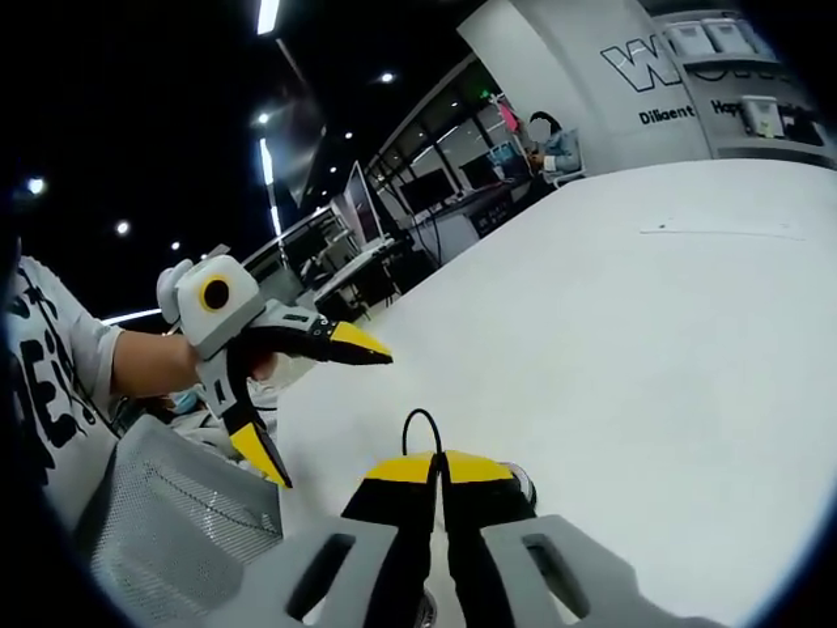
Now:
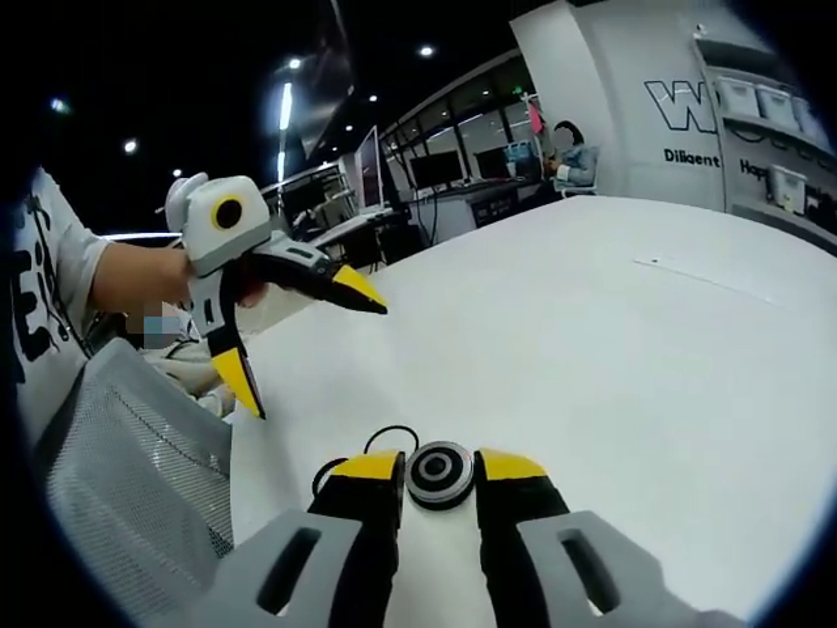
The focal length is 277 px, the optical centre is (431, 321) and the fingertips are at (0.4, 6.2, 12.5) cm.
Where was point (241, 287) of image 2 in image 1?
[247, 361]
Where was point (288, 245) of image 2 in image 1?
[284, 312]
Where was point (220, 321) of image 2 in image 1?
[232, 399]
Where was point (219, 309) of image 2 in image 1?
[229, 387]
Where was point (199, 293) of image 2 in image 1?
[208, 376]
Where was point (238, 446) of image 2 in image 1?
[286, 504]
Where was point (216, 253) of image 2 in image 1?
[214, 335]
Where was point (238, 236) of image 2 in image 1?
[231, 314]
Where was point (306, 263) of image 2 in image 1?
[303, 327]
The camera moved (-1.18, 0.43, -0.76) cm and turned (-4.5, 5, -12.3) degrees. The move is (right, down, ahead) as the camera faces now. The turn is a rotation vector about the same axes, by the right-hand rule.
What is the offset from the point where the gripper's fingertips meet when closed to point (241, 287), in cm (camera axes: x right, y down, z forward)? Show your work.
Match in image 1: (247, 361)
Lens distortion: too large to triangulate
Estimated depth ≈ 20.8 cm
Right of the camera ≈ -17.3 cm
Down from the camera ≈ -3.1 cm
From the fingertips = (right, down, depth) - fingertips = (-17.3, -3.1, 20.8) - (0.4, 6.2, 12.5) = (-17.7, -9.3, 8.3) cm
Between the fingers? no
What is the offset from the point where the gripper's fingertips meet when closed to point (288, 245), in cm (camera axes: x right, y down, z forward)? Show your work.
Match in image 1: (284, 312)
Lens distortion: too large to triangulate
Estimated depth ≈ 21.0 cm
Right of the camera ≈ -12.3 cm
Down from the camera ≈ -6.5 cm
From the fingertips = (right, down, depth) - fingertips = (-12.3, -6.5, 21.0) - (0.4, 6.2, 12.5) = (-12.7, -12.7, 8.5) cm
Between the fingers? no
